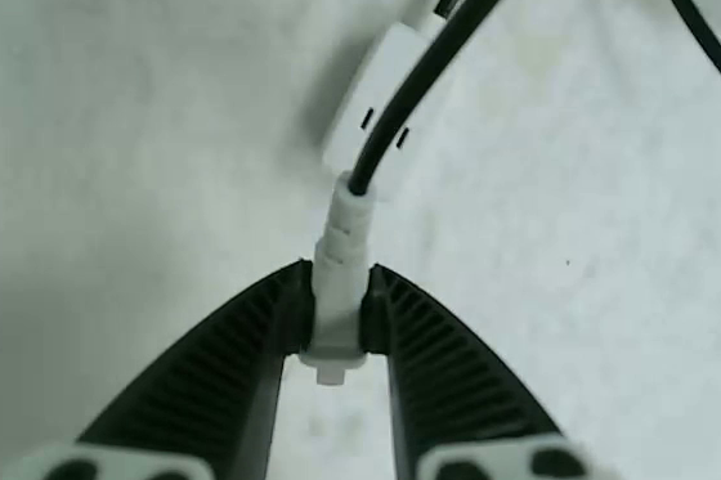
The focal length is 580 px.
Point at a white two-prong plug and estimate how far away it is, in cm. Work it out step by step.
Pixel: (334, 321)
Opposite edges: (312, 273), (368, 282)
Size in pixels = sqrt((368 - 312)^2 + (282 - 273)^2) = 57 px
Real size ≈ 1.2 cm
Depth = focal length * real size / size in pixels = 580 * 1.2 / 57 = 12.2 cm
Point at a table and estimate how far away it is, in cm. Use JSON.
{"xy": [95, 93], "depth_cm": 18.6}
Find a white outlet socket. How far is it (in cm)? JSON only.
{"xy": [371, 93], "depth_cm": 17.0}
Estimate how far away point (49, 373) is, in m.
0.198
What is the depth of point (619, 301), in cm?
20.3
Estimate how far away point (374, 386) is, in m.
0.203
